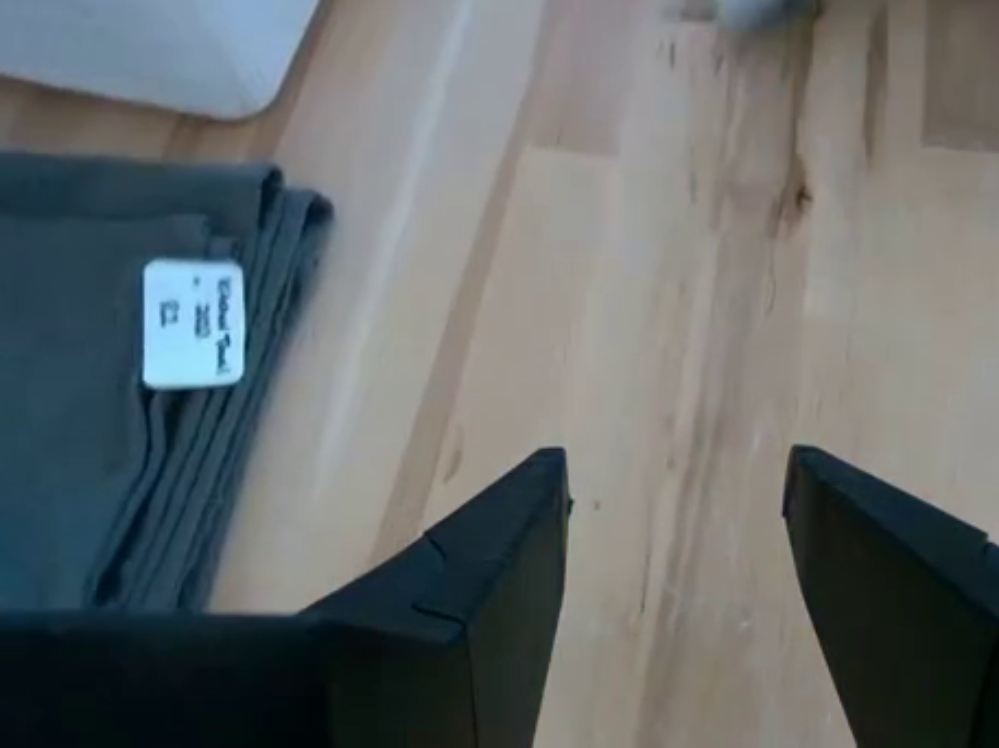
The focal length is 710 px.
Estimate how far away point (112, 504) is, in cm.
25.2
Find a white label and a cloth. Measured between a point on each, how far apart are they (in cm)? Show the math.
White label: at (195, 289), depth: about 27.8 cm
Cloth: at (64, 471), depth: about 26.4 cm
Offset in the image plane: about 8.1 cm
Depth offset = 27.8 - 26.4 = 1.4 cm
Total distance = sqrt(offset in the image plane^2 + depth offset^2) = sqrt(8.1^2 + 1.4^2) = 8.2 cm
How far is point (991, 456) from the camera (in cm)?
26.6
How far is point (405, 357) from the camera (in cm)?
29.6
